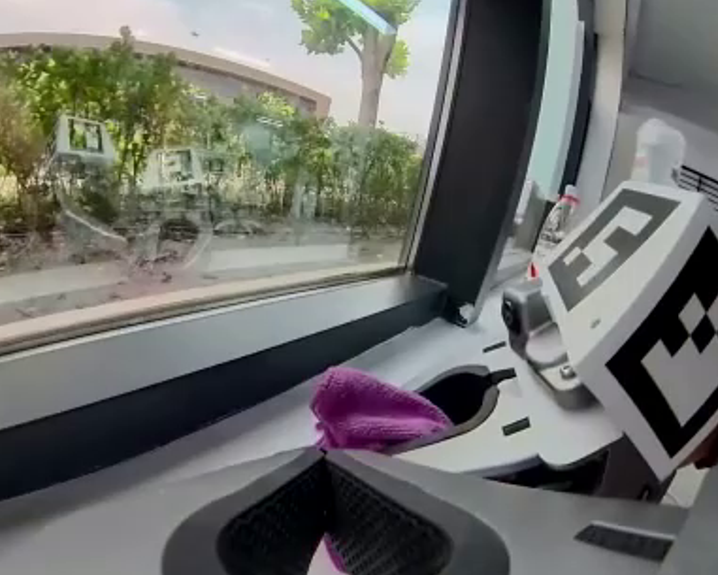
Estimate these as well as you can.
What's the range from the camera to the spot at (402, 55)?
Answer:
31.4 cm
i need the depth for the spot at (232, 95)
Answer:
19.3 cm
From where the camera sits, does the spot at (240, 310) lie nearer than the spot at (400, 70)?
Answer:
yep
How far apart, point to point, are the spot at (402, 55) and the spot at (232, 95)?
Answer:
24.2 cm
